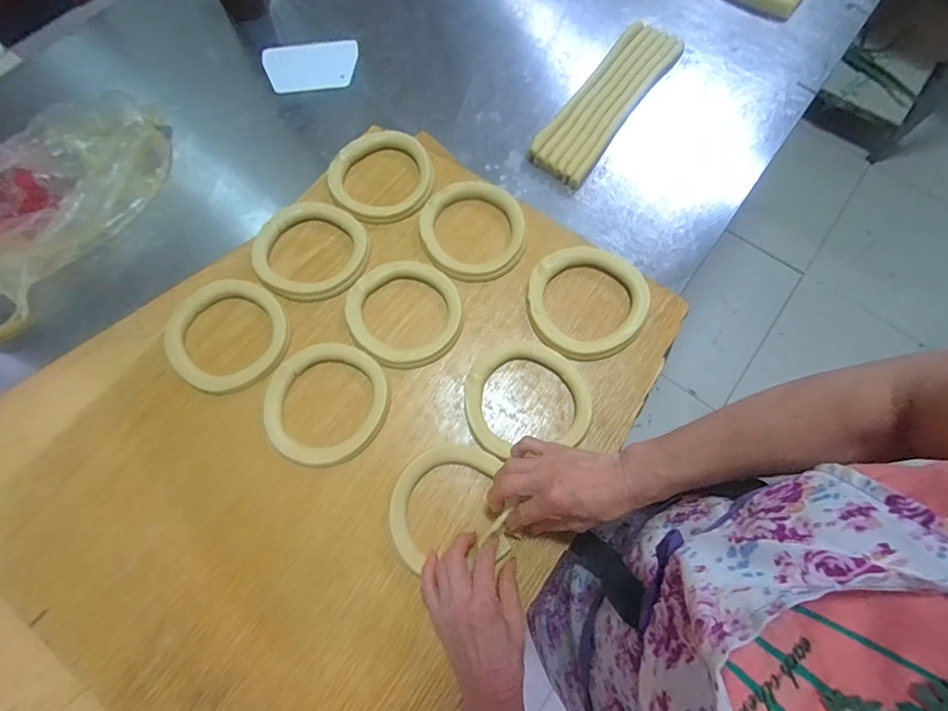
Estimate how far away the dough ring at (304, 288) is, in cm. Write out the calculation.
Edges: (250, 252), (369, 252)
True size ≈ 15.8 cm
Size in pixels = 369 - 250 = 119 px
Focal length ≈ 450 px
Distance from the camera = focal length × true size / size in pixels = 450 × 15.8 / 119 = 59.7 cm
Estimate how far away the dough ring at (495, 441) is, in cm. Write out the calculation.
Edges: (464, 400), (592, 400)
True size ≈ 15.2 cm
Size in pixels = 592 - 464 = 128 px
Distance from the camera = focal length × true size / size in pixels = 450 × 15.2 / 128 = 53.4 cm
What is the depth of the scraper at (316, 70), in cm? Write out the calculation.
Edges: (261, 63), (359, 53)
True size ≈ 15.8 cm
Size in pixels = √((359 - 261)² + (63 - 53)²) = 99 px
Distance from the camera = focal length × true size / size in pixels = 450 × 15.8 / 99 = 71.8 cm
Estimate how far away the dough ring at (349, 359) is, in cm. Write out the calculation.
Edges: (262, 406), (388, 406)
True size ≈ 14.8 cm
Size in pixels = 388 - 262 = 126 px
Distance from the camera = focal length × true size / size in pixels = 450 × 14.8 / 126 = 52.9 cm
